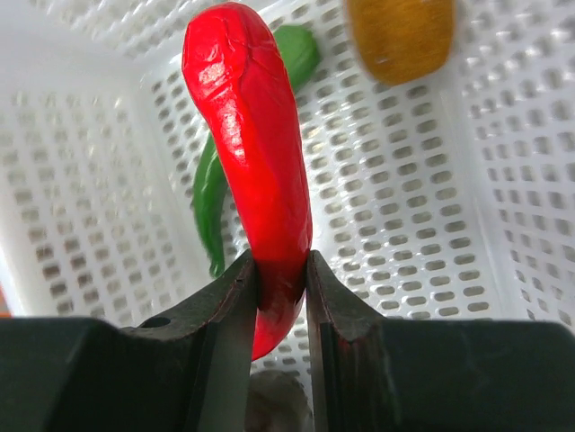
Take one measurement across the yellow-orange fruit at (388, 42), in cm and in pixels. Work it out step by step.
Actual size: about 4.0 cm
Endpoints: (355, 42), (451, 42)
Apparent size = 451 - 355 = 96 px
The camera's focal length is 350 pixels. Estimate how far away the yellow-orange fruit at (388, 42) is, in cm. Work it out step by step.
Distance = focal length * actual size / apparent size = 350 * 4.0 / 96 = 14.6 cm
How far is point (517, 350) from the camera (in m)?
0.032
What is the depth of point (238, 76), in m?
0.096
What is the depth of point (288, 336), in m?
0.242
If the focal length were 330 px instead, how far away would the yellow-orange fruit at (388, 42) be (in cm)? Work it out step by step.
Distance = focal length * actual size / apparent size = 330 * 4.0 / 96 = 13.8 cm
